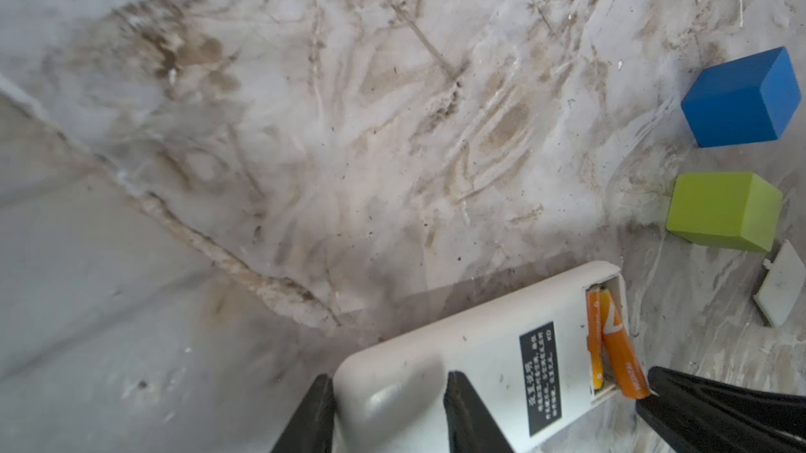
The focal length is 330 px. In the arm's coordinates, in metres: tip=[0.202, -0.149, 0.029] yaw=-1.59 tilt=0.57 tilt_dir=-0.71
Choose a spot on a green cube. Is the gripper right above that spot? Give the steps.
Green cube: at (719, 211)
Spot straight below the gripper: (386, 397)
Gap right in the picture ~ 0.170 m
Gap up in the picture ~ 0.047 m
Picture right, in the arm's axes = (cos(yaw), sin(yaw)) = (cos(-1.59), sin(-1.59)) = (-0.019, -1.000)
Picture up, in the arm's axes = (-sin(yaw), cos(yaw)) = (1.000, -0.019)
Move = gap right * picture right + gap up * picture up = 0.170 * (-0.019, -1.000) + 0.047 * (1.000, -0.019) = (0.044, -0.171) m
Target = tip + move = (0.202, -0.149) + (0.044, -0.171) = (0.246, -0.320) m
Distance to move = sqrt(0.044**2 + (-0.171)**2) = 0.177 m
Lined up (within 0.02 m)? 0.177 >= 0.02, so no
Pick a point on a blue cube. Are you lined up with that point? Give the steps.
Blue cube: at (739, 101)
Spot straight below the gripper: (386, 397)
Gap right in the picture ~ 0.179 m
Gap up in the picture ~ 0.096 m
Picture right, in the arm's axes = (cos(yaw), sin(yaw)) = (cos(-1.59), sin(-1.59)) = (-0.019, -1.000)
Picture up, in the arm's axes = (-sin(yaw), cos(yaw)) = (1.000, -0.019)
Move = gap right * picture right + gap up * picture up = 0.179 * (-0.019, -1.000) + 0.096 * (1.000, -0.019) = (0.093, -0.181) m
Target = tip + move = (0.202, -0.149) + (0.093, -0.181) = (0.295, -0.330) m
Distance to move = sqrt(0.093**2 + (-0.181)**2) = 0.203 m
Lined up (within 0.02 m)? 0.203 >= 0.02, so no
